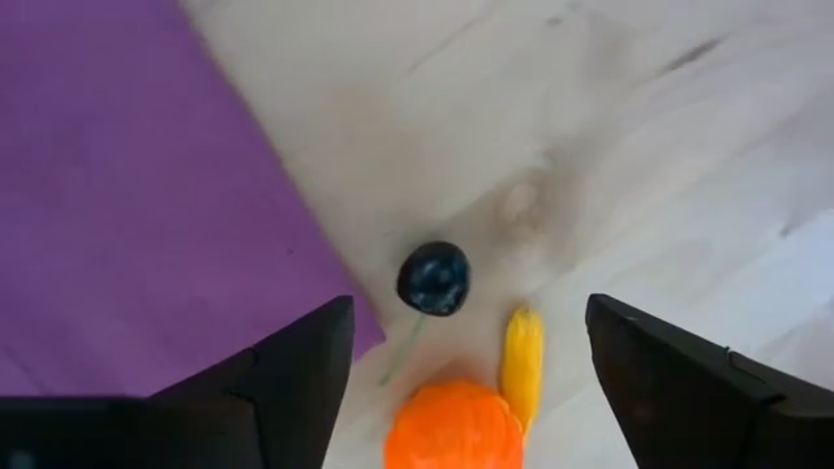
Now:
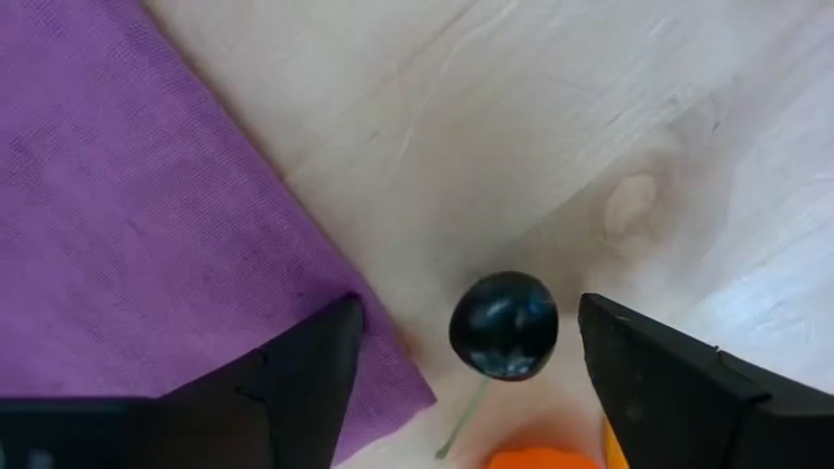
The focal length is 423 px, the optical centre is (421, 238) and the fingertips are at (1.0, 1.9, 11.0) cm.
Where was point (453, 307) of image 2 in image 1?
[399, 266]
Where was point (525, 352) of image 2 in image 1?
[450, 296]
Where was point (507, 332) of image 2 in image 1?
[437, 283]
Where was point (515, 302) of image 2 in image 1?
[442, 263]
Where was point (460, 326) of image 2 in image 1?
[404, 279]
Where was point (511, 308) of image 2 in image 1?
[439, 266]
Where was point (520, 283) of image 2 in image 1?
[447, 249]
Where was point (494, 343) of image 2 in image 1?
[428, 290]
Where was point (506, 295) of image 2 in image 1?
[436, 257]
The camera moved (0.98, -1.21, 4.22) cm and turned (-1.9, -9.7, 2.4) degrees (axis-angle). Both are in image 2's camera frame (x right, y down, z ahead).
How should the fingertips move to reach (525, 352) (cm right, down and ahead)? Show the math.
Match in image 1: (450, 296)
Lens distortion: small
With the camera's turn undone = (450, 296) rotated by (1.9, 9.7, -2.4) degrees = (525, 280)
Disparity in y = 280 - 352 = -72 px
Pixels from centre = 280 - 238 = 42 px
Depth = (focal length * move down - pixels from centre * move ahead) / disparity = (423 * (-1.21) - 42 * 4.22) / (-72) = (-511.83 - 177.24) / (-72) = -689.07 / (-72) = 9.6 cm
Right of the camera = (x - centre x) * depth / focal length = (525 - 421) * 9.6 / 423 = 2.4 cm
Down from the camera = (y - centre y) * depth / focal length = (352 - 238) * 9.6 / 423 = 2.6 cm
Offset = (right, down, depth) - fingertips = (2.4, 2.6, 9.6) - (1.0, 1.9, 11.0) = (1.4, 0.7, -1.4) cm
Is that point where the fingertips would close? yes
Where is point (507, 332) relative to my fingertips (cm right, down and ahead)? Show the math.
Match in image 1: (437, 283)
Lens distortion: small
With the camera's turn undone = (437, 283) rotated by (1.9, 9.7, -2.4) degrees = (511, 267)
Disparity in y = 267 - 332 = -65 px
Pixels from centre = 267 - 238 = 29 px
Depth = (focal length * move down - pixels from centre * move ahead) / disparity = (423 * (-1.21) - 29 * 4.22) / (-65) = (-511.83 - 122.38) / (-65) = -634.21 / (-65) = 9.8 cm
Right of the camera = (x - centre x) * depth / focal length = (507 - 421) * 9.8 / 423 = 2.0 cm
Down from the camera = (y - centre y) * depth / focal length = (332 - 238) * 9.8 / 423 = 2.2 cm
Offset = (right, down, depth) - fingertips = (2.0, 2.2, 9.8) - (1.0, 1.9, 11.0) = (1.0, 0.3, -1.2) cm
Is that point where the fingertips would close? yes
